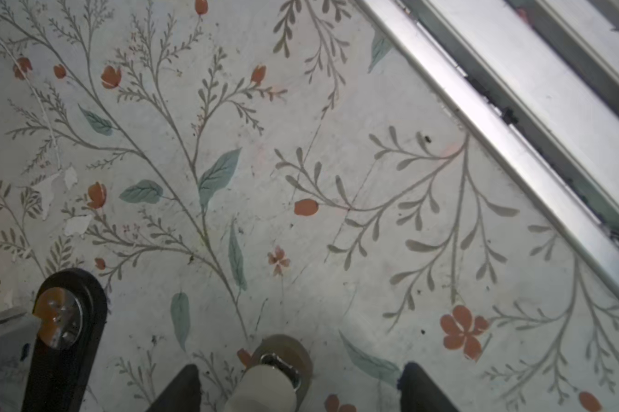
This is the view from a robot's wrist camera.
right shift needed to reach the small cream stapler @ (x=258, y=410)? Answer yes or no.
No
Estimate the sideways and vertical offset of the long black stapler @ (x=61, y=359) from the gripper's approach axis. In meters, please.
You'd move 0.117 meters left and 0.046 meters down.
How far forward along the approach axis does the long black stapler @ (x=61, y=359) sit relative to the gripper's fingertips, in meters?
0.046 meters.
